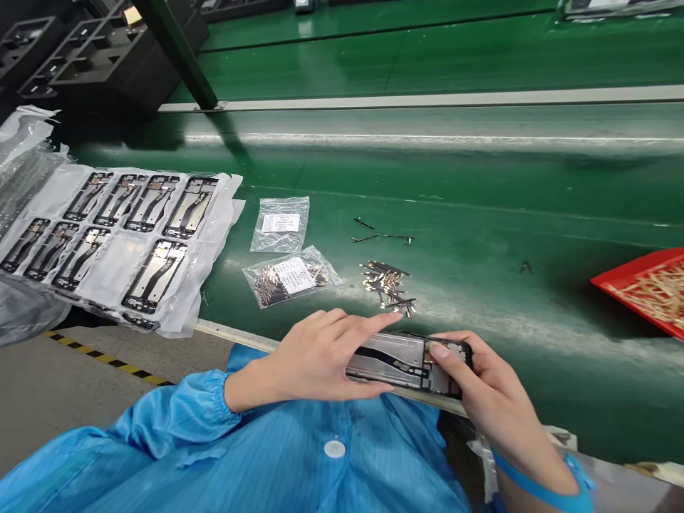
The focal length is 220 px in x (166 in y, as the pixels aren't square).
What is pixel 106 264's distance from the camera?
32.6cm

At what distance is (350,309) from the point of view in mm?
380

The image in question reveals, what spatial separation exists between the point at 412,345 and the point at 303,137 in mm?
562

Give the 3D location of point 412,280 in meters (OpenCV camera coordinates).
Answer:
(0.104, 0.050, 0.396)

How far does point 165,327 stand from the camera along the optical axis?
308 mm

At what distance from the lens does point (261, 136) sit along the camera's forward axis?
503 millimetres

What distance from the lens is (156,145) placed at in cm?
56.1

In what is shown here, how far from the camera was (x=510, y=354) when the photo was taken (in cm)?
37.6

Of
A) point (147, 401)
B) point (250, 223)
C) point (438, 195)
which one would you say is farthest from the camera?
point (438, 195)

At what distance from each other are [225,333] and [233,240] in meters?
0.231

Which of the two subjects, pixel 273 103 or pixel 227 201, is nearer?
pixel 227 201

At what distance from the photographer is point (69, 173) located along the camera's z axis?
36.7 centimetres

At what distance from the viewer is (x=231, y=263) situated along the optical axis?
385 millimetres

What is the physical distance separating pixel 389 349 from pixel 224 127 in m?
0.775

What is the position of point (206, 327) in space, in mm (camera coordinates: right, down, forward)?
(-241, 174, 353)

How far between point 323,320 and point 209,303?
0.241 meters

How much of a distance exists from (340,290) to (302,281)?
0.214ft

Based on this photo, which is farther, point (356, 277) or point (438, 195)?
point (438, 195)

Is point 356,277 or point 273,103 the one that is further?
point 273,103

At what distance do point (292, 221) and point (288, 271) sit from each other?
0.422 ft

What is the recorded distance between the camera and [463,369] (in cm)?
26.6

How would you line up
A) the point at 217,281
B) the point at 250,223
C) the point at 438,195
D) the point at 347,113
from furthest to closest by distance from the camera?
the point at 347,113, the point at 438,195, the point at 250,223, the point at 217,281

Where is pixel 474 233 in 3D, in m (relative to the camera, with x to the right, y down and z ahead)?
(0.203, -0.049, 0.432)
